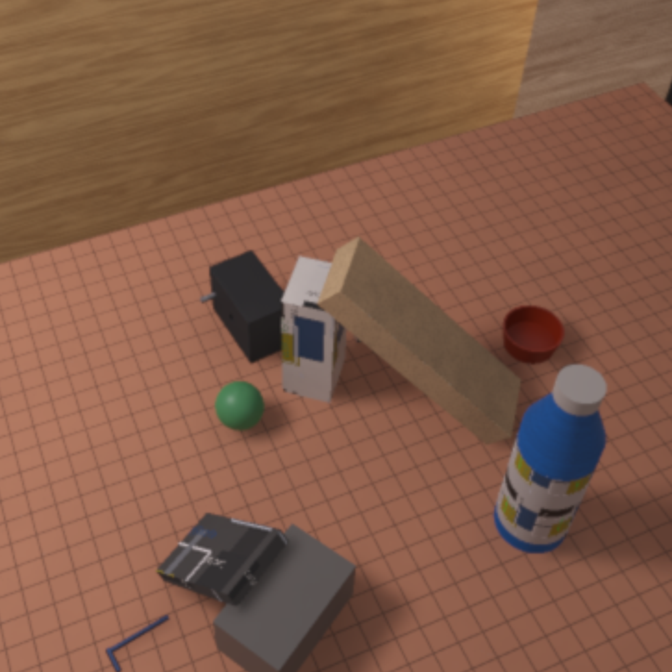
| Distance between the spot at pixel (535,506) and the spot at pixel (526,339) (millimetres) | 207 millimeters |
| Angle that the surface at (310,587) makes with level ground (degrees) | 0 deg |
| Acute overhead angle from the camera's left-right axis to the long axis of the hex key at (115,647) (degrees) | 34 deg |
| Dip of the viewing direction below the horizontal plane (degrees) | 51 deg |
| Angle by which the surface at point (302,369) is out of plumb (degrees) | 0 deg |
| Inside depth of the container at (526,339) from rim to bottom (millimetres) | 17 millimeters |
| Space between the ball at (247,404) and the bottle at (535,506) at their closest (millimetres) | 192 millimeters |
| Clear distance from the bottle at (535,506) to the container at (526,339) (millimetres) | 118 millimeters |
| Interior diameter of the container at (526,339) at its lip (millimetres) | 48 millimeters |
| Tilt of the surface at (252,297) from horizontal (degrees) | 0 deg |
